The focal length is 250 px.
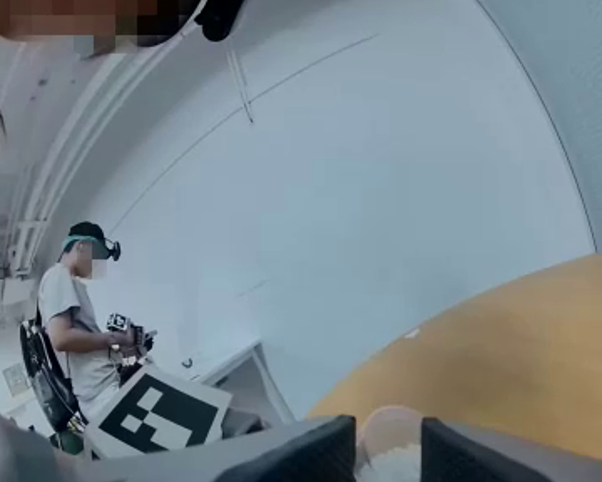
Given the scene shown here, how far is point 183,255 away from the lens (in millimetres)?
1930

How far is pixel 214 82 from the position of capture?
1.853 meters

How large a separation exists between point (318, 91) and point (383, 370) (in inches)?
61.35

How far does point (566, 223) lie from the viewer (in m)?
0.768

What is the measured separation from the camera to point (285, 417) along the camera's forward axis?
1519mm

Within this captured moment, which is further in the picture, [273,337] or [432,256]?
[273,337]

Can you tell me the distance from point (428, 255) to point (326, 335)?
750mm

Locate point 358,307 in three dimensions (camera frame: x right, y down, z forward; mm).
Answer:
(306, 361, 1334)

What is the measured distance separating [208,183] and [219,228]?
1.073 feet

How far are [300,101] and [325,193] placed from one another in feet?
1.990

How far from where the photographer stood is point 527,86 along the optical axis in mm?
755

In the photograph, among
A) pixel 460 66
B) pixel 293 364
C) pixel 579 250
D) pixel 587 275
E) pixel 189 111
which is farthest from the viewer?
pixel 189 111

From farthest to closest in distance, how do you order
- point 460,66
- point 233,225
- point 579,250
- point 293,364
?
point 233,225 > point 293,364 > point 460,66 > point 579,250

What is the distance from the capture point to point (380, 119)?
1.295 metres

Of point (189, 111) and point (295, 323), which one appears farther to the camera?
point (189, 111)

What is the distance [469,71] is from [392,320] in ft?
4.751

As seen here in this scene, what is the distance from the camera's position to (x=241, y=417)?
0.139 metres

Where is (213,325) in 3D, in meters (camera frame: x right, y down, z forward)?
(-0.653, 0.577, 1.811)

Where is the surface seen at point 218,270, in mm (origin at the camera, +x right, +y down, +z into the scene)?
(-564, 185, 1774)

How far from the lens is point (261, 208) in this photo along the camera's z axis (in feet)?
5.288

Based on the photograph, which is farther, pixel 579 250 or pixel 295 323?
pixel 295 323

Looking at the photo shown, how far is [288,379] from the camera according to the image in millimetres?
1546

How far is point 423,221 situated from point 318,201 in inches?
23.09
